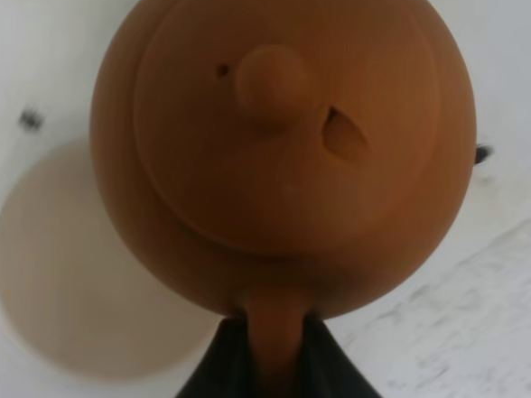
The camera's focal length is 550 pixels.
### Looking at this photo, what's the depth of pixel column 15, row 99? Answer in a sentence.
The z-distance from the camera to pixel column 15, row 99 is 29.0cm.

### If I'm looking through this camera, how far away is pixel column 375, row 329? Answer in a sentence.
Pixel column 375, row 329 has a depth from the camera of 23.8cm.

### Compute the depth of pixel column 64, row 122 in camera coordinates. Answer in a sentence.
The camera sees pixel column 64, row 122 at a depth of 28.0cm.

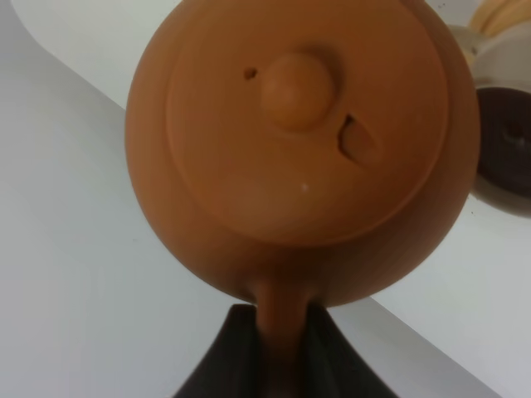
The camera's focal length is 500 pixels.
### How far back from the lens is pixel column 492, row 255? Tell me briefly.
Pixel column 492, row 255 sits 31.3cm from the camera.

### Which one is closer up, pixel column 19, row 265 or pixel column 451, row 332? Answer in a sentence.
Depth-wise, of pixel column 19, row 265 and pixel column 451, row 332, the nearer is pixel column 451, row 332.

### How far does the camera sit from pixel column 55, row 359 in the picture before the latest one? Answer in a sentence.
The depth at pixel column 55, row 359 in the picture before the latest one is 25.0cm.

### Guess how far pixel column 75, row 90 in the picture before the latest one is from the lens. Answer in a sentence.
Pixel column 75, row 90 in the picture before the latest one appears at a camera distance of 28.5cm.

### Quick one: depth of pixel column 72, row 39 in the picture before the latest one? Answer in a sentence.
The distance from the camera to pixel column 72, row 39 in the picture before the latest one comes out to 29.3cm.

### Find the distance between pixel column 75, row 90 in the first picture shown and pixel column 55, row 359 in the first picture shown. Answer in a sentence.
The actual distance between pixel column 75, row 90 in the first picture shown and pixel column 55, row 359 in the first picture shown is close to 13.4cm.

